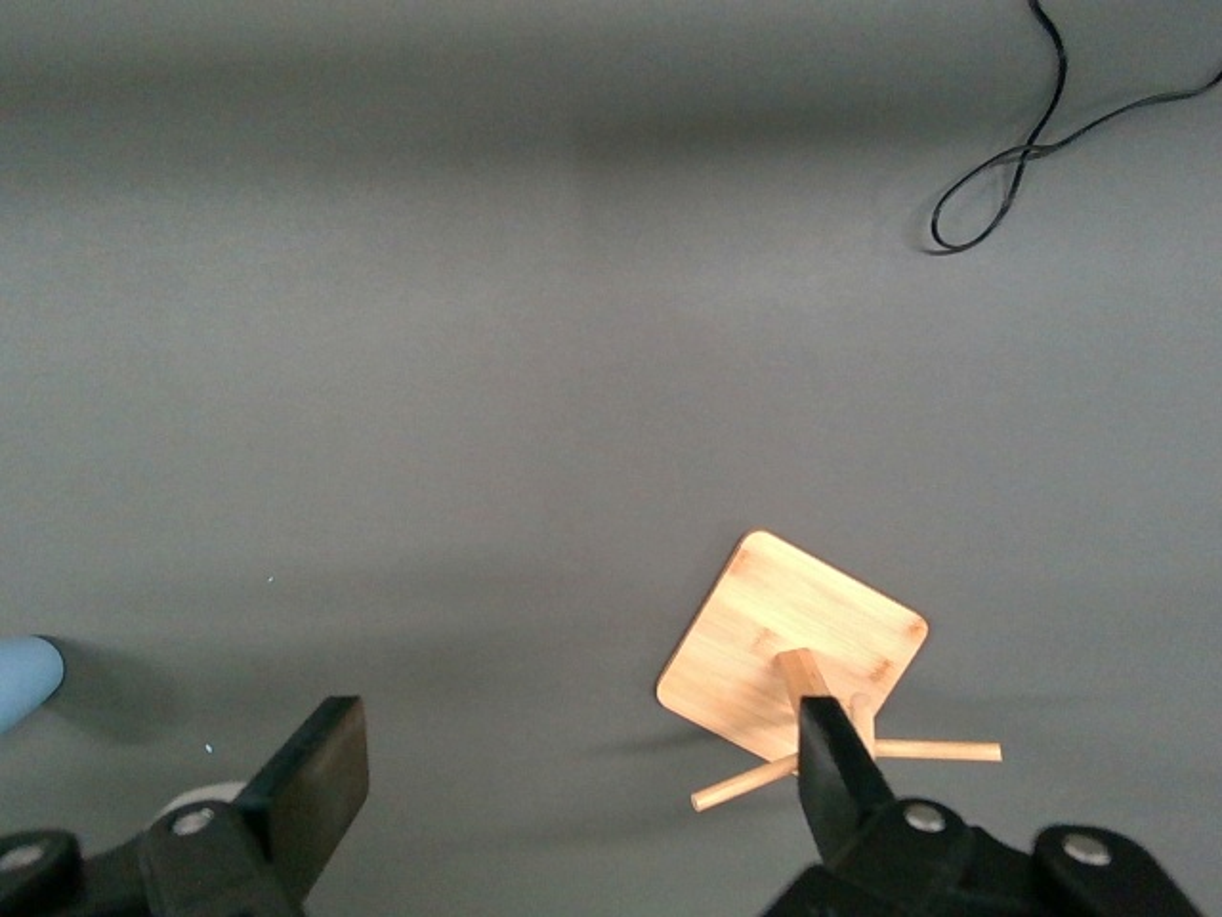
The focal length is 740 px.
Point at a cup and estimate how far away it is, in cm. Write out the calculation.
Position in the image: (23, 681)
Endpoints: (32, 637), (32, 713)
Apparent size = 713 − 637 = 76 px
Physical size ≈ 6.2 cm
Distance = focal length × physical size / apparent size = 740 × 6.2 / 76 = 60.4 cm
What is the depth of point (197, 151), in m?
0.55
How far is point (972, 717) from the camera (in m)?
0.59
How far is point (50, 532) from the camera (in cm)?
59.7
